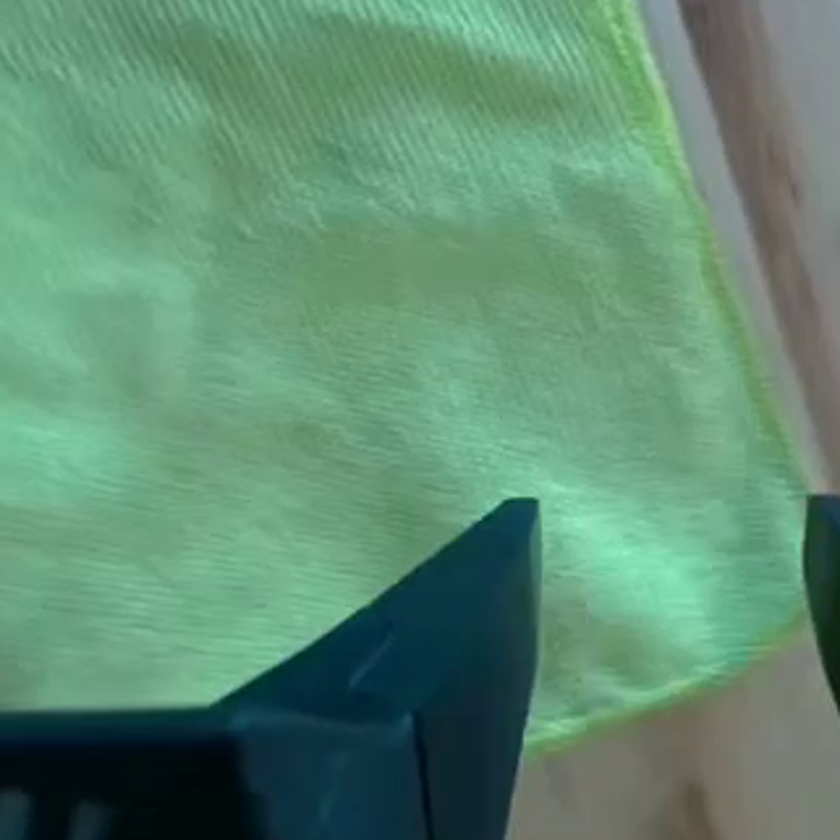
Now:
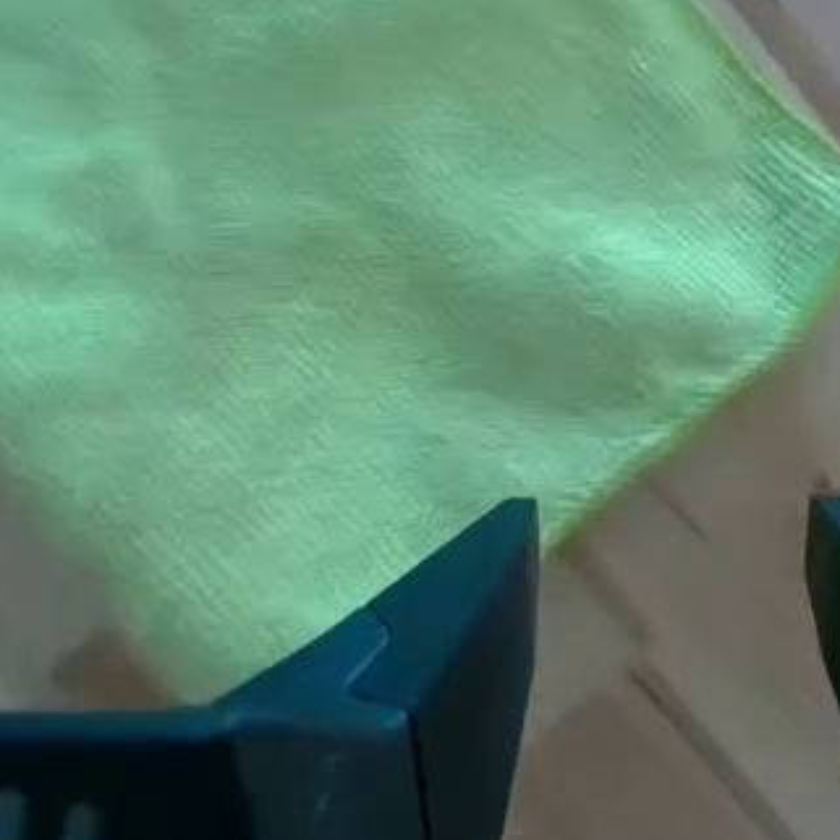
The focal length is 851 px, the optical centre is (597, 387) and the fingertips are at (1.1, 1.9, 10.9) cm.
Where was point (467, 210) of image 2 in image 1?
[459, 449]
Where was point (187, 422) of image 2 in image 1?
[125, 578]
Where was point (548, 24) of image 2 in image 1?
[597, 293]
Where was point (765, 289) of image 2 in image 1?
[709, 621]
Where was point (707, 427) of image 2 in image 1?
[611, 735]
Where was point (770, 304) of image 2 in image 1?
[708, 638]
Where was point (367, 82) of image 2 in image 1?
[408, 291]
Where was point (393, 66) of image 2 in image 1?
[438, 284]
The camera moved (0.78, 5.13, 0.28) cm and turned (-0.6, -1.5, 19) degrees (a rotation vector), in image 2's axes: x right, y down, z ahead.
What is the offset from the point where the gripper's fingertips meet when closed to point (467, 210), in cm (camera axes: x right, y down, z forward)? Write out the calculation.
In image 1: (459, 449)
Lens distortion: small
Without the rotation = (459, 449) rotated by (0.6, 1.5, -19) degrees = (508, 478)
Shift in y = 478 - 210 = 268 px
Pixels from centre = 478 - 387 = 91 px
Depth = (focal length × move down - pixels from centre × move ahead) / shift = (851 × 5.13 - 91 × 0.28) / 268 = (4365.63 - 25.48) / 268 = 4340.15 / 268 = 16.2 cm
Right of the camera = (x - centre x) × depth / focal length = (467 - 597) × 16.2 / 851 = -2.5 cm
Down from the camera = (y - centre y) × depth / focal length = (210 - 387) × 16.2 / 851 = -3.4 cm
From the fingertips = (right, down, depth) - fingertips = (-2.5, -3.4, 16.2) - (1.1, 1.9, 10.9) = (-3.6, -5.3, 5.3) cm
Between the fingers? no
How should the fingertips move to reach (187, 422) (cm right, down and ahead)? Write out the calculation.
In image 1: (125, 578)
Lens distortion: small
Without the rotation = (125, 578) rotated by (0.6, 1.5, -19) degrees = (239, 704)
Shift in y = 704 - 422 = 282 px
Pixels from centre = 704 - 387 = 317 px
Depth = (focal length × move down - pixels from centre × move ahead) / shift = (851 × 5.13 - 317 × 0.28) / 282 = (4365.63 - 88.76) / 282 = 4276.87 / 282 = 15.2 cm
Right of the camera = (x - centre x) × depth / focal length = (187 - 597) × 15.2 / 851 = -7.3 cm
Down from the camera = (y - centre y) × depth / focal length = (422 - 387) × 15.2 / 851 = 0.6 cm
From the fingertips = (right, down, depth) - fingertips = (-7.3, 0.6, 15.2) - (1.1, 1.9, 10.9) = (-8.4, -1.3, 4.3) cm
Between the fingers? no
